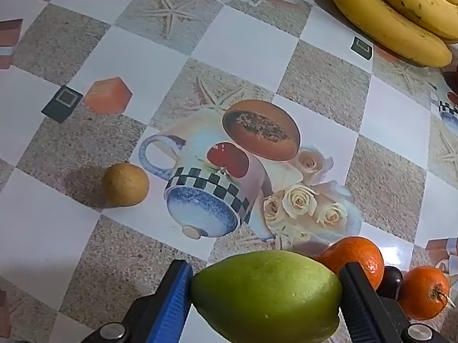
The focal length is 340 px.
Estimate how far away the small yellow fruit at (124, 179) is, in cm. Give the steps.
Real size ≈ 2.3 cm
Edge pixels: (124, 162), (126, 206)
Size in pixels = √((126 - 124)² + (206 - 162)²) = 44 px
Distance from the camera = focal length × real size / size in pixels = 340 × 2.3 / 44 = 17.8 cm
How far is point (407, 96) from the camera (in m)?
0.272
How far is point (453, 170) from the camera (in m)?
0.261
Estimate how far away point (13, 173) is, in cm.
16.6
